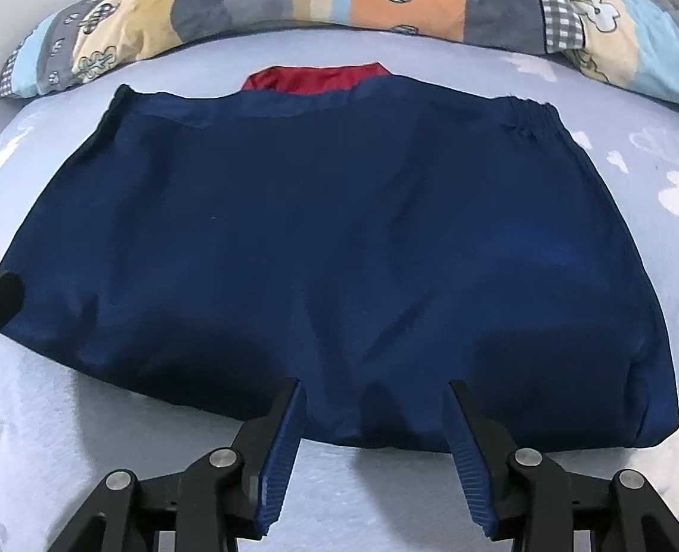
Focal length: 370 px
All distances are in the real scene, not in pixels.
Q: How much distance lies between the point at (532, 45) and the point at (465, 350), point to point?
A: 19.7 inches.
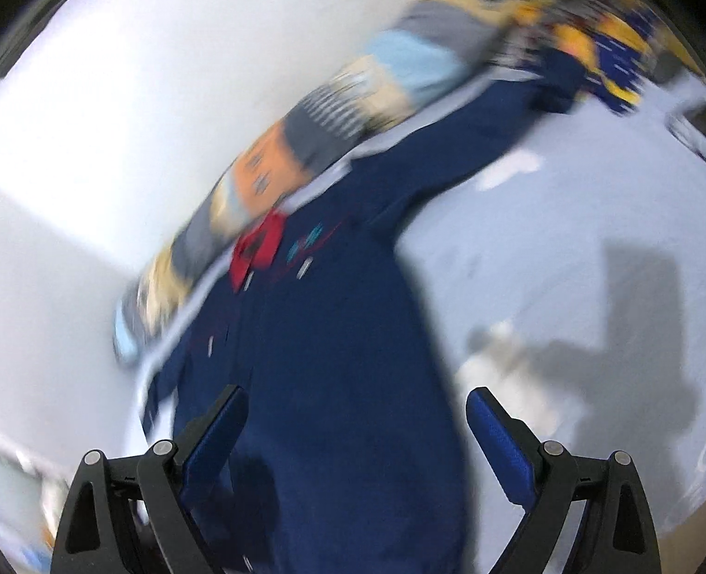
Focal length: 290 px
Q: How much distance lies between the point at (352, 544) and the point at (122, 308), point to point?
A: 45.0 inches.
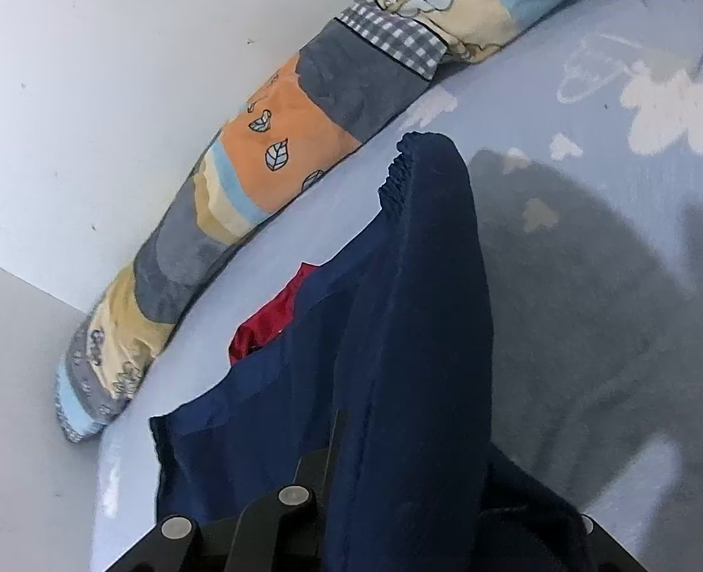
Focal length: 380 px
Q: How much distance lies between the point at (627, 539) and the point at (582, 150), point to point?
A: 10.7 inches.
